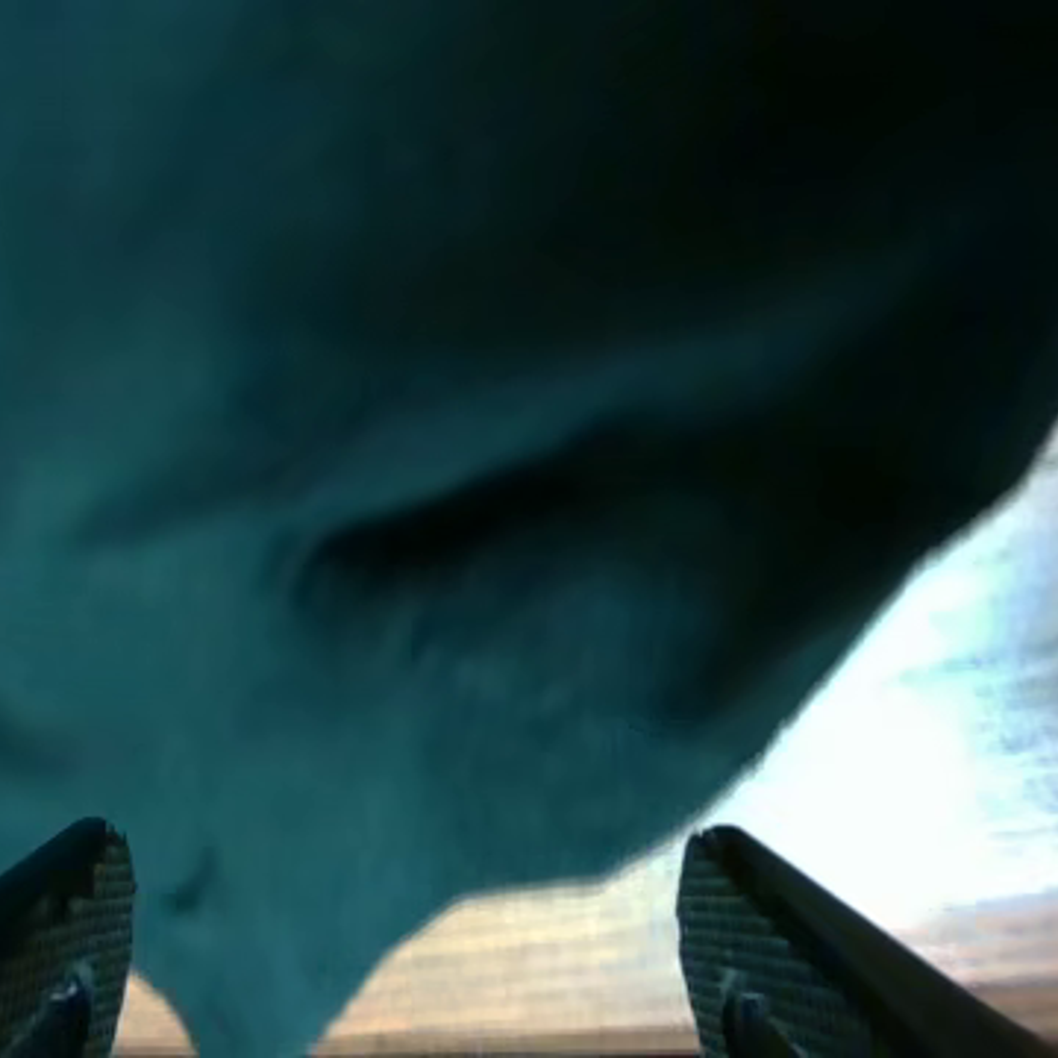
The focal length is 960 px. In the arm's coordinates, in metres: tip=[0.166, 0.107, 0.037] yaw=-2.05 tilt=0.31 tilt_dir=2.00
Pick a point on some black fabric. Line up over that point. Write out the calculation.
Black fabric: at (283, 415)
Going straight down, the gripper lands at: (474, 550)
Gap right in the image ≈ -0.026 m
Gap up in the image ≈ 0.018 m
Image right, in the arm's axes = (cos(yaw), sin(yaw)) = (cos(-2.05), sin(-2.05)) = (-0.461, -0.887)
Image up, in the arm's axes = (-sin(yaw), cos(yaw)) = (0.887, -0.461)
Move = gap right × image right + gap up × image up = -0.026 × (-0.461, -0.887) + 0.018 × (0.887, -0.461) = (0.028, 0.015) m
New position = tip + move = (0.166, 0.107) + (0.028, 0.015) = (0.194, 0.122) m
Length of the move = √(0.028² + 0.015²) = 0.032 m
Already lined up (within 0.02 m)? 0.032 ≥ 0.02, so no
